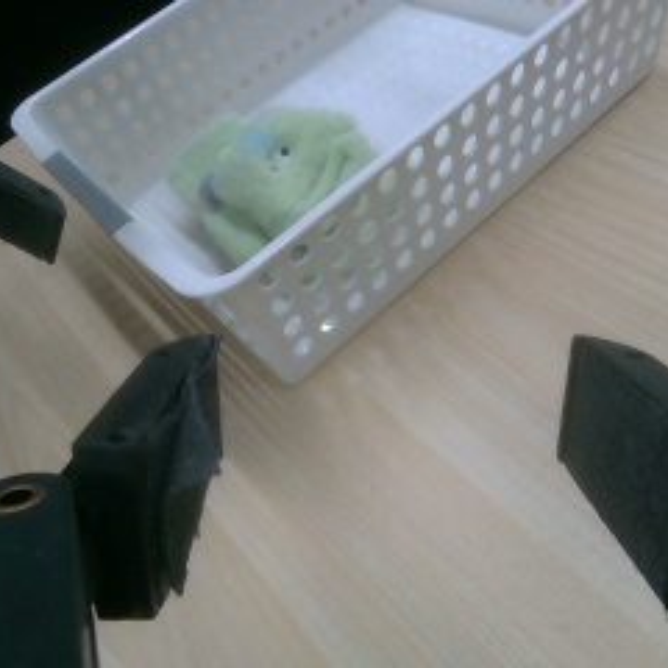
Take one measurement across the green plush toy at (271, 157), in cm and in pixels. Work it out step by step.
Real size ≈ 8.1 cm
Endpoints: (202, 213), (328, 112)
Apparent size = √((328 − 202)² + (213 − 112)²) = 161 px
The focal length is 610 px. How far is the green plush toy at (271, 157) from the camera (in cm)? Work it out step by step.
Depth = focal length × real size ÷ apparent size = 610 × 8.1 ÷ 161 = 30.7 cm
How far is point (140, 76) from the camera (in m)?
0.345
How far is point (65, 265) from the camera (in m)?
0.363
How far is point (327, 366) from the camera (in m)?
0.272
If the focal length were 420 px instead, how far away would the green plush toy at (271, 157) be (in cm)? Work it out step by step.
Depth = focal length × real size ÷ apparent size = 420 × 8.1 ÷ 161 = 21.1 cm
